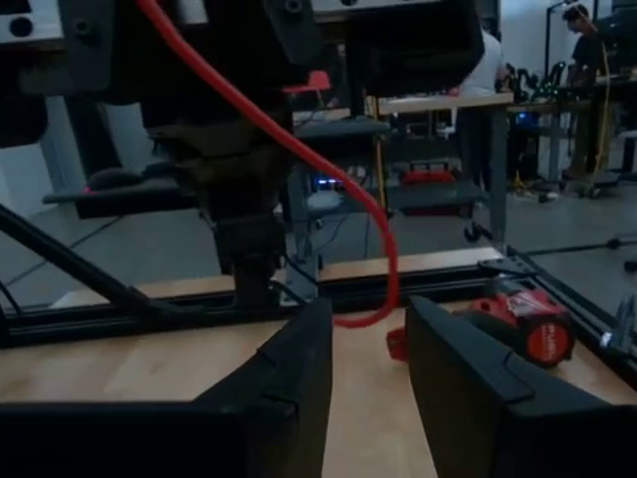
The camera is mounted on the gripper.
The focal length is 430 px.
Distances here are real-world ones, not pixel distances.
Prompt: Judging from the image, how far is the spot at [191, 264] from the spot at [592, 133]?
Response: 134 in

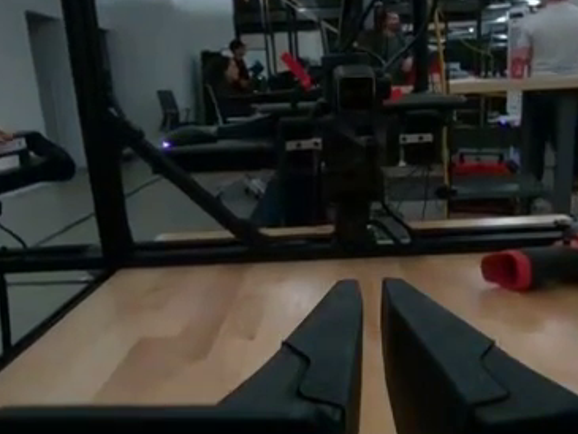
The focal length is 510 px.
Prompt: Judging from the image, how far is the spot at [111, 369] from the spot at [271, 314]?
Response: 7 in

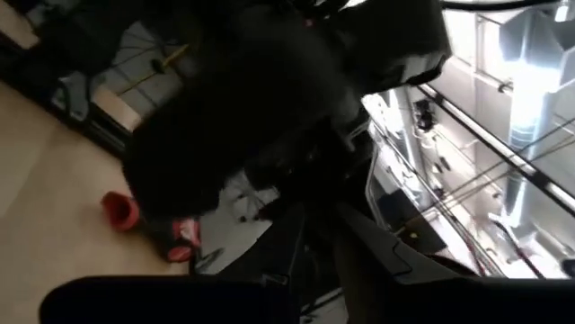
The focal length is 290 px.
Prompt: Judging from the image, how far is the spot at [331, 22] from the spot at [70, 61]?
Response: 18 in

